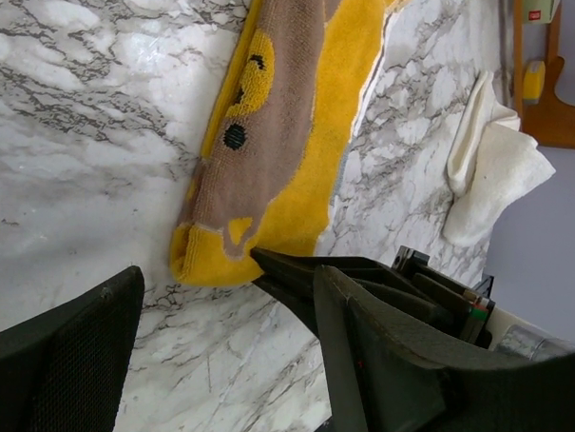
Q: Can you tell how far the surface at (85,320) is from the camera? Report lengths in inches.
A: about 3.5 inches
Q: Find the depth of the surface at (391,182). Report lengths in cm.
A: about 40.9 centimeters
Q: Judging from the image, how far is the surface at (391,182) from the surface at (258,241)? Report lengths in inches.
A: about 8.0 inches
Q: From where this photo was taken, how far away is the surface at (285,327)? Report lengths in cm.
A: about 32.0 centimeters
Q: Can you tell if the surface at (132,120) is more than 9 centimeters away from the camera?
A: yes
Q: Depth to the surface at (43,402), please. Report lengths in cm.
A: about 7.0 centimeters
